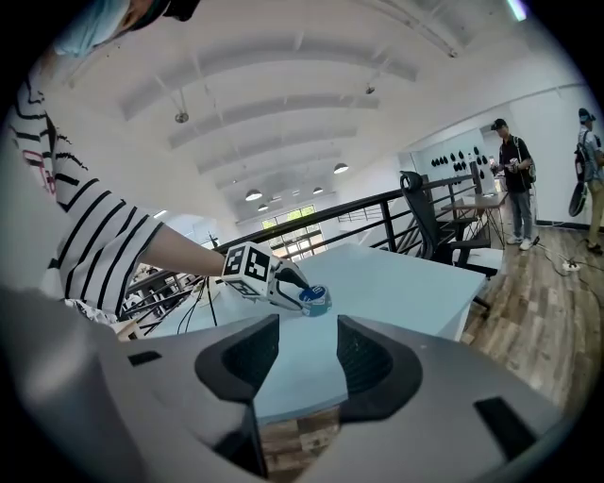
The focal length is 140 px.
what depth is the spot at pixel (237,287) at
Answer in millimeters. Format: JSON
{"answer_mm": 261}
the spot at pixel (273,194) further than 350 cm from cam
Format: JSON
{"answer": true}
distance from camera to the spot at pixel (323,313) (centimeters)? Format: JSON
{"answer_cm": 36.0}
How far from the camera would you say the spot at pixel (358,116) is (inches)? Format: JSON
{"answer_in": 137.8}
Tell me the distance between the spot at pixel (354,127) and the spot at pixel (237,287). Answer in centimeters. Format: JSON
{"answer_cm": 590.6}
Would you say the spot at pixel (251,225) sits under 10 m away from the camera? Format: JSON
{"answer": true}
